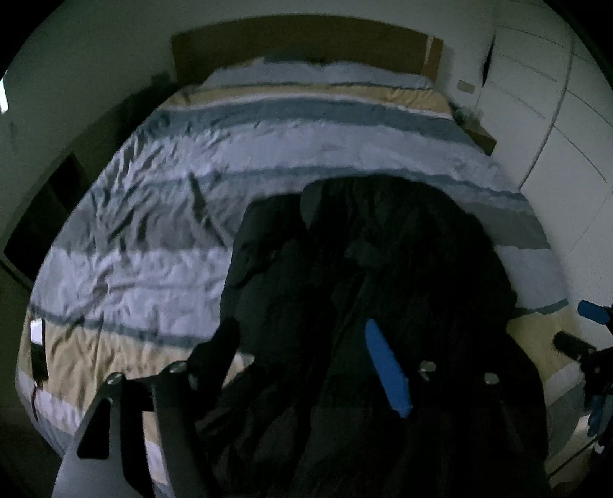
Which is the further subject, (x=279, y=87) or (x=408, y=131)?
(x=279, y=87)

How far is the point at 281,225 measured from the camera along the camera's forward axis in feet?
1.224

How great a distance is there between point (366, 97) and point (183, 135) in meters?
0.929

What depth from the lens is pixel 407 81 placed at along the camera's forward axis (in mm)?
1031

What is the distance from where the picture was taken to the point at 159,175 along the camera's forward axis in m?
0.614

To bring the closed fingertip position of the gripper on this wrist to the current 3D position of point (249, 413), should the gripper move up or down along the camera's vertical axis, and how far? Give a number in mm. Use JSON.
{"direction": "down", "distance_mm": 160}

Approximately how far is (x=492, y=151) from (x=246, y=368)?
2059 millimetres

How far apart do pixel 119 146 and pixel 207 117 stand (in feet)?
3.283

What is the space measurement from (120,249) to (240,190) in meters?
0.341

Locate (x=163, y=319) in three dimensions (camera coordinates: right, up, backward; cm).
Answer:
(-25.4, -11.1, -36.4)

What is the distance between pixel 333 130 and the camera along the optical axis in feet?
2.462

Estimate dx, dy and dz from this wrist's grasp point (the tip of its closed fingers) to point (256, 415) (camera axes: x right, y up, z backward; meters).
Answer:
(-0.058, -0.160, -0.112)

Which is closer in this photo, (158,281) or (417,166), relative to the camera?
(158,281)

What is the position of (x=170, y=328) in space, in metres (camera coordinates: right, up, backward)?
(-0.235, -0.123, -0.356)

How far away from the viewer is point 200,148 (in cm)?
69.6

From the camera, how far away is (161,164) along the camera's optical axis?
65.2 cm

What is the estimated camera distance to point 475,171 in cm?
66.8

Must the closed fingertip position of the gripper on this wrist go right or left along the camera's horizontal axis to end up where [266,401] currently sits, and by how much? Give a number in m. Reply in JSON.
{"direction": "left", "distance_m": 0.047}

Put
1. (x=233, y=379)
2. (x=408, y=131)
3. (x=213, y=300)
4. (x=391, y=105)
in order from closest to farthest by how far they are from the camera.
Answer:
(x=233, y=379) < (x=213, y=300) < (x=408, y=131) < (x=391, y=105)

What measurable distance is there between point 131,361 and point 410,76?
180.6 cm

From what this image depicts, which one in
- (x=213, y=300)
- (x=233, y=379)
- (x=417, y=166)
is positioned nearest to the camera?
(x=233, y=379)

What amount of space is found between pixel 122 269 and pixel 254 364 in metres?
0.379

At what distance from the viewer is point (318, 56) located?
110.0 centimetres

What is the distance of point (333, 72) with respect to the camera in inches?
41.48

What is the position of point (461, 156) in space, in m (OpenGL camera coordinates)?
(0.629, 0.406, -0.722)

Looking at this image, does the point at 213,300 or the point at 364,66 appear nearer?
the point at 213,300

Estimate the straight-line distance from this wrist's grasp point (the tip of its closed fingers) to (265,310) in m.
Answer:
0.183
